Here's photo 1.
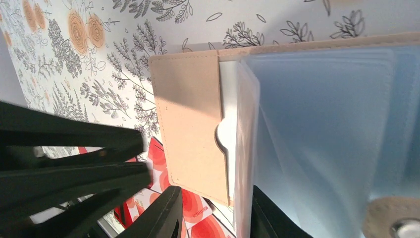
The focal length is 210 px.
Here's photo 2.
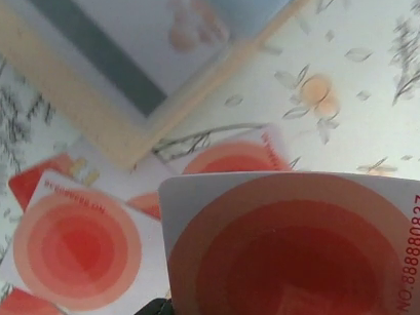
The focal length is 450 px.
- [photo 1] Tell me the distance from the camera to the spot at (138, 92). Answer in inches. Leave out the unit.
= 7.3
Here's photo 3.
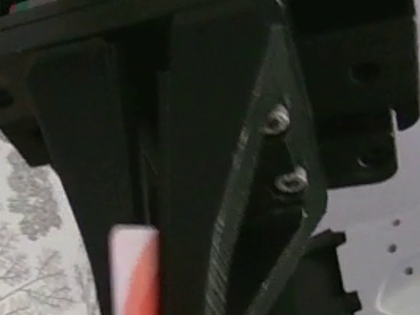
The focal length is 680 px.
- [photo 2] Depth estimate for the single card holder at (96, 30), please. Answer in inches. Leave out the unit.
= 7.4
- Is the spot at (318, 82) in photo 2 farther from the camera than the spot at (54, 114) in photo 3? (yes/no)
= Yes
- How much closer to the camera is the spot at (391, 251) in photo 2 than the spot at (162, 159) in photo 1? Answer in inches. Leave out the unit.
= 4.4
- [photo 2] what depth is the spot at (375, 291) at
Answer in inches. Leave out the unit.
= 3.3
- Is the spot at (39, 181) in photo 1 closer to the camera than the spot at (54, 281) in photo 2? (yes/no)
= Yes
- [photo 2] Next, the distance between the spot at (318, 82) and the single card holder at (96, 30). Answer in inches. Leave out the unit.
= 3.7
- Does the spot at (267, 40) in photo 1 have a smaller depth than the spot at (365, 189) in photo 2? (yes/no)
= No
